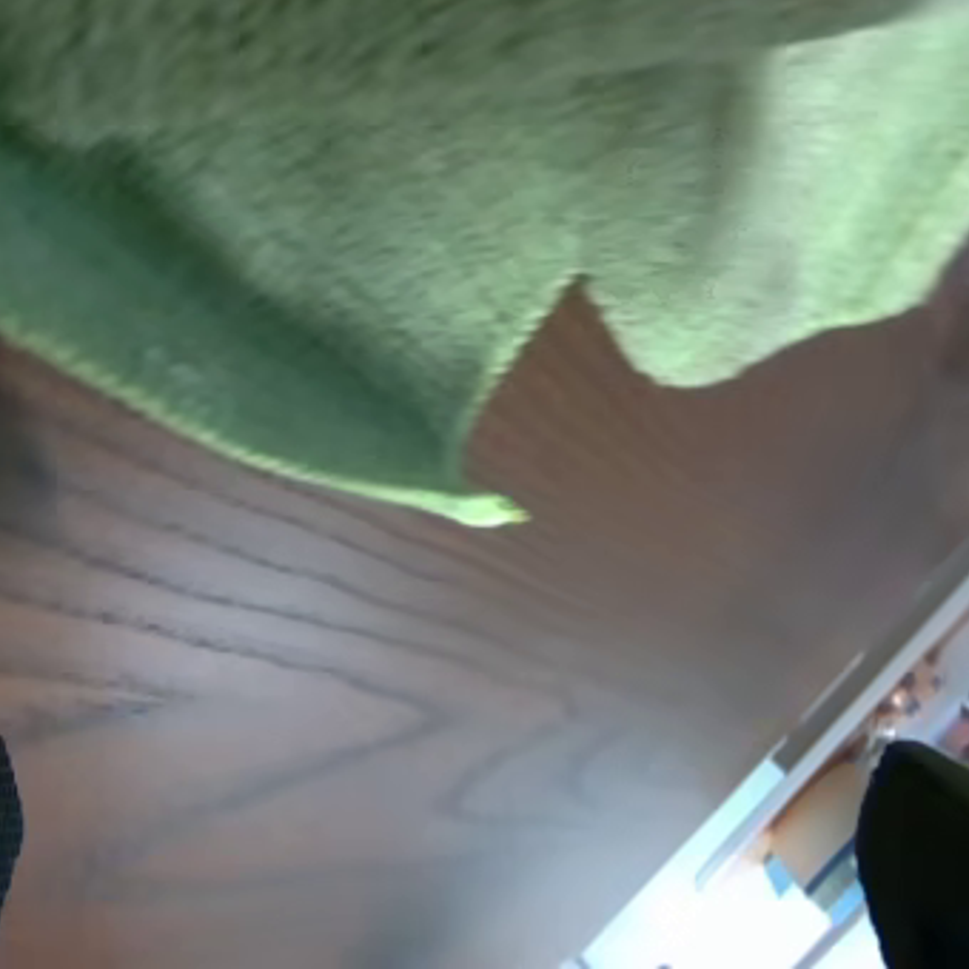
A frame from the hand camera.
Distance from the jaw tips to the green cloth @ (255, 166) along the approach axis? approx. 3.8 cm
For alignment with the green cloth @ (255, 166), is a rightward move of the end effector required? no
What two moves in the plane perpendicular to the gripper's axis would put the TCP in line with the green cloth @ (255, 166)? left by 1.9 cm, then up by 5.6 cm
